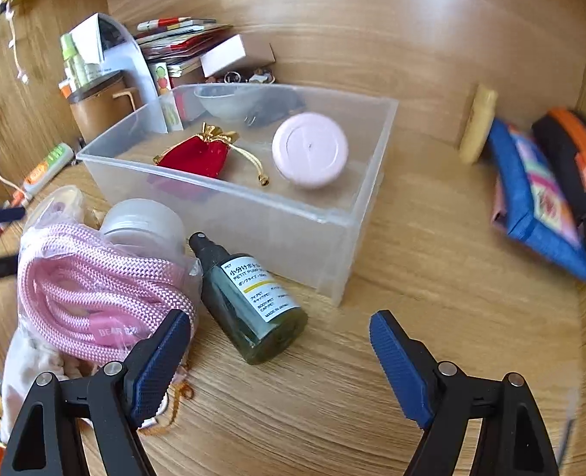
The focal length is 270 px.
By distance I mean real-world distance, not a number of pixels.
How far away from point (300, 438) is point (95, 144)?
0.965ft

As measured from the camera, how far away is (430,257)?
0.188 meters

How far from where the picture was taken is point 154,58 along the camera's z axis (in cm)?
25.5

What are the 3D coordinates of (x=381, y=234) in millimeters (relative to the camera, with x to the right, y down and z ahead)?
(70, -3, 204)

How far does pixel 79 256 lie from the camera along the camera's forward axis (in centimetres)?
10.8

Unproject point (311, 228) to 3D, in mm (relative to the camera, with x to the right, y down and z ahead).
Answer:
(9, -4, 126)

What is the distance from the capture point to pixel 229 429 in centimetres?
11.6

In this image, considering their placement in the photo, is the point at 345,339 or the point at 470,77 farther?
the point at 470,77

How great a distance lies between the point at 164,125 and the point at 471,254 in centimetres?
40.2

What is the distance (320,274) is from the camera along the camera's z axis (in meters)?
0.155

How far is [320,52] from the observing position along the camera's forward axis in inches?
11.49

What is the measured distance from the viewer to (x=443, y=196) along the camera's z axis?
0.232 m

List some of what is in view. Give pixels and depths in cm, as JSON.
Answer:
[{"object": "bin", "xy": [283, 221], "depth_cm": 13.3}, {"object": "pouch", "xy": [192, 156], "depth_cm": 25.2}, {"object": "bottle", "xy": [250, 299], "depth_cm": 12.7}]

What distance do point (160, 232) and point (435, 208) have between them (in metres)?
0.228

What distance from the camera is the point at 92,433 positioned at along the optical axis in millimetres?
99

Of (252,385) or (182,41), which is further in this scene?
(182,41)

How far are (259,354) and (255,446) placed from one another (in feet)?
0.183

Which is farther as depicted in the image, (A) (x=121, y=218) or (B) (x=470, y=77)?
(B) (x=470, y=77)
